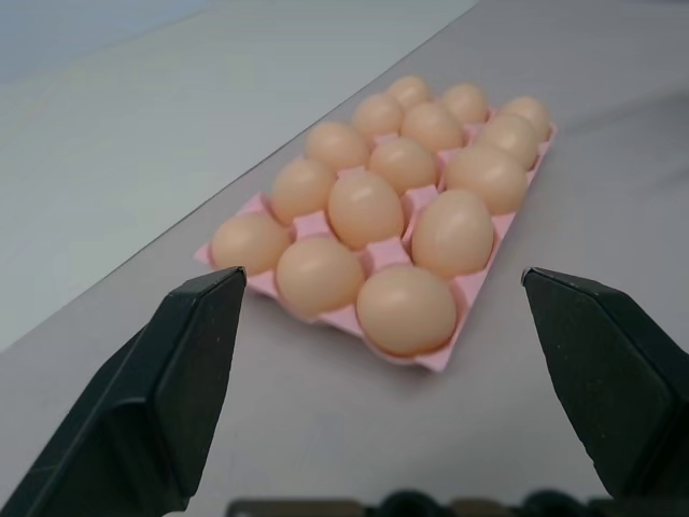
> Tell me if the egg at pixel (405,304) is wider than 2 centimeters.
Yes
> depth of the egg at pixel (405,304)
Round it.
Around 7 inches.
